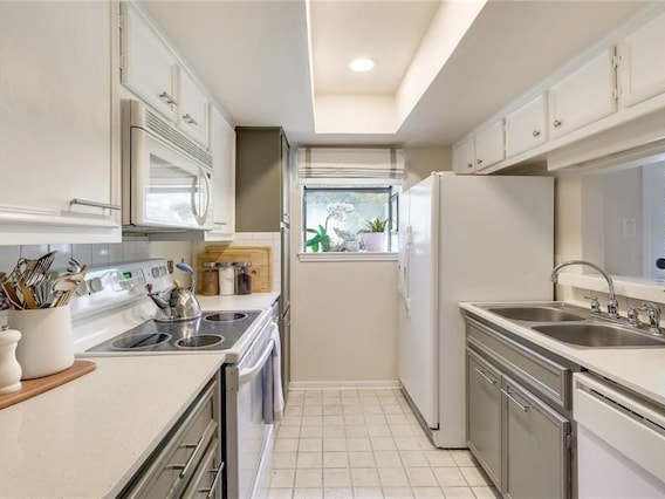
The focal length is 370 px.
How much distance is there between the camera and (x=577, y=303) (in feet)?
7.04

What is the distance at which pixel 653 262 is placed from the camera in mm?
2101

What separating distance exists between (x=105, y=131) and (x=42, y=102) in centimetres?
26

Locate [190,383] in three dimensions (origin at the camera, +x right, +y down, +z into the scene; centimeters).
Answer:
(-38, 36, 101)

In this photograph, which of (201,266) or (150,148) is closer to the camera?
(150,148)

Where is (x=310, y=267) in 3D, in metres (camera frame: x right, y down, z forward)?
(-0.19, 0.16, 3.32)

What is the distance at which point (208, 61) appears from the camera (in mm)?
1735

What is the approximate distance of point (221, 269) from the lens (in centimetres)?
264

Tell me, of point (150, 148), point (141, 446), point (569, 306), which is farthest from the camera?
point (569, 306)

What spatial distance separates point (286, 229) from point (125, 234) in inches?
53.7

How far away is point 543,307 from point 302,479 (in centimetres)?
167

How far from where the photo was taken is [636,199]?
2.12 m

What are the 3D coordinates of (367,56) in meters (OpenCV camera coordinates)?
(0.22, -1.23, 2.37)

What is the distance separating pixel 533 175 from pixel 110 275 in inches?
104

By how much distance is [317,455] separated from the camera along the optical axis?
2.28m

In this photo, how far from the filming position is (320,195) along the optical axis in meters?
3.58

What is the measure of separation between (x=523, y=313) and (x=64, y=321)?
2181 millimetres

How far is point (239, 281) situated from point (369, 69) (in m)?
1.73

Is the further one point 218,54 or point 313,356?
point 313,356

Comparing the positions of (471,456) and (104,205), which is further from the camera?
(471,456)

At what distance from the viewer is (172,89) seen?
1.58 m

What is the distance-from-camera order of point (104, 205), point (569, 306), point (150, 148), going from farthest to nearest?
point (569, 306), point (150, 148), point (104, 205)

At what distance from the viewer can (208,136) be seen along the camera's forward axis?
2.06m
